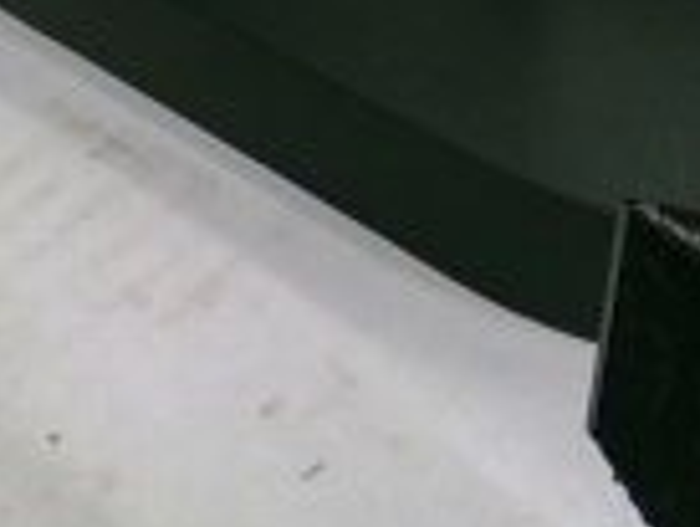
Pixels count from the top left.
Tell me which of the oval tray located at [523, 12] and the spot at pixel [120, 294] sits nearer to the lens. The spot at pixel [120, 294] is closer to the camera.
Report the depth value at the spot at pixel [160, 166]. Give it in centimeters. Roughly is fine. Approximately 24 centimeters.
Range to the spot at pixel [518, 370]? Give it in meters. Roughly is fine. Depth: 0.21 meters.
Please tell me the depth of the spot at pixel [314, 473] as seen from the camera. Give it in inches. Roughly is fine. It's about 7 inches away.
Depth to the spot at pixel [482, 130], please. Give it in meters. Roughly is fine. It's 0.26 meters away.
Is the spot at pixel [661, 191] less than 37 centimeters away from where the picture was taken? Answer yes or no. Yes
